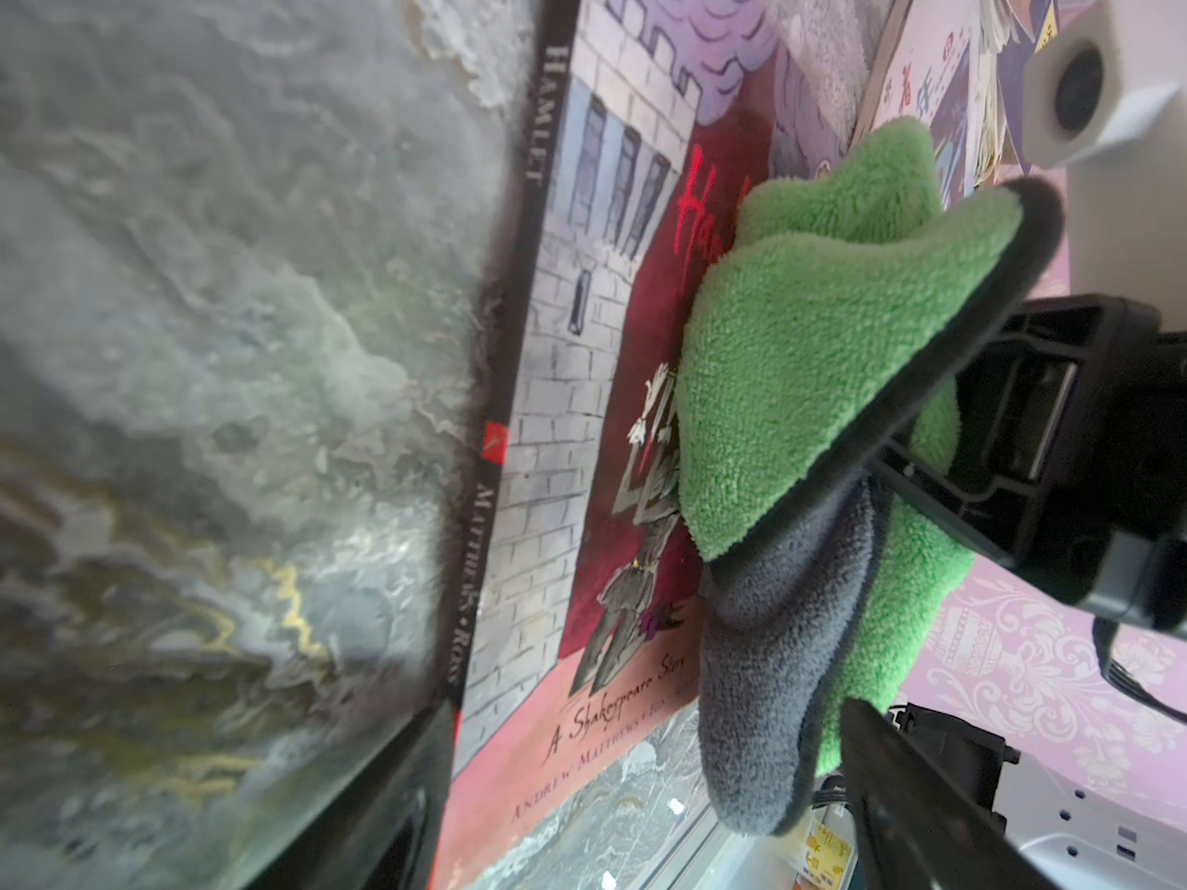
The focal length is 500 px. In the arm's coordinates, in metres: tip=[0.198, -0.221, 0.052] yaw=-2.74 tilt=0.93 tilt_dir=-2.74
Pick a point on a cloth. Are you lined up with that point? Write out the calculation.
Cloth: at (828, 372)
Where the gripper would land if lowered straight down: (516, 630)
Offset right in the image ≈ 0.052 m
Offset up in the image ≈ 0.053 m
Image right, in the arm's axes = (cos(yaw), sin(yaw)) = (cos(-2.74), sin(-2.74)) = (-0.920, -0.391)
Image up, in the arm's axes = (-sin(yaw), cos(yaw)) = (0.391, -0.920)
Move = offset right * image right + offset up * image up = 0.052 * (-0.920, -0.391) + 0.053 * (0.391, -0.920) = (-0.027, -0.069) m
Goal = tip + move = (0.198, -0.221) + (-0.027, -0.069) = (0.171, -0.290) m
Distance to move = sqrt((-0.027)^2 + (-0.069)^2) = 0.074 m
Lined up (within 0.02 m)? 0.074 >= 0.02, so no
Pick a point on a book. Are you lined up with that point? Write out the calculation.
Book: at (579, 467)
Where the gripper would land if lowered straight down: (516, 630)
Offset right in the image ≈ 0.024 m
Offset up in the image ≈ 0.029 m
Image right, in the arm's axes = (cos(yaw), sin(yaw)) = (cos(-2.74), sin(-2.74)) = (-0.920, -0.391)
Image up, in the arm's axes = (-sin(yaw), cos(yaw)) = (0.391, -0.920)
Move = offset right * image right + offset up * image up = 0.024 * (-0.920, -0.391) + 0.029 * (0.391, -0.920) = (-0.011, -0.036) m
Goal = tip + move = (0.198, -0.221) + (-0.011, -0.036) = (0.187, -0.257) m
Distance to move = sqrt((-0.011)^2 + (-0.036)^2) = 0.038 m
Lined up (within 0.02 m)? 0.038 >= 0.02, so no
